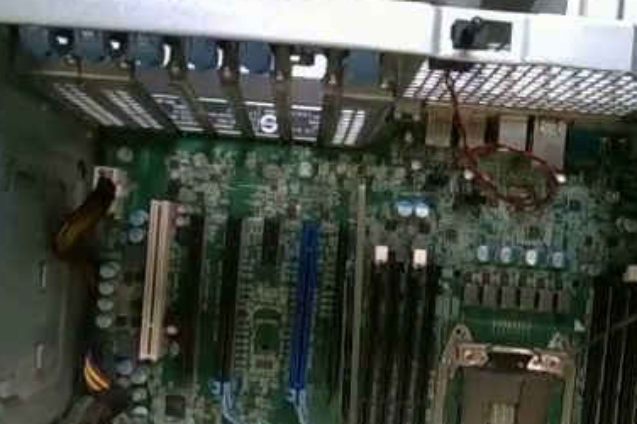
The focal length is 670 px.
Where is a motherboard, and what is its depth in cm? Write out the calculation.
Location: (310, 304)
Opposite edges: (92, 329), (627, 333)
Size in pixels = √((627 − 92)² + (333 − 329)²) = 535 px
Physical size ≈ 29.8 cm
Distance from the camera = focal length × physical size / size in pixels = 670 × 29.8 / 535 = 37.3 cm
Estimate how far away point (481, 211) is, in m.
0.37
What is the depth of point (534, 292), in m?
0.37
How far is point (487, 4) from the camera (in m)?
0.38
